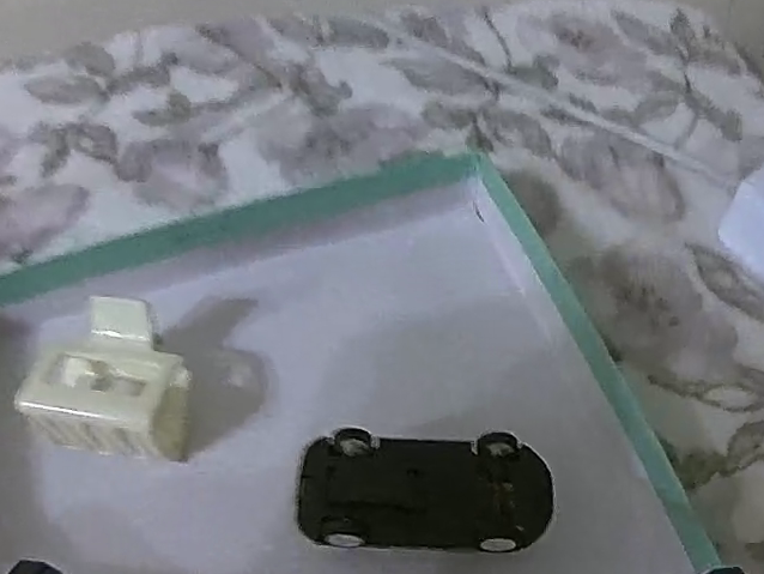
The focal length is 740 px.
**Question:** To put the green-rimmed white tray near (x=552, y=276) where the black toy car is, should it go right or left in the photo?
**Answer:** Left

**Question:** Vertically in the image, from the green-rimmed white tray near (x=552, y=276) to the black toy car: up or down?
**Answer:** Down

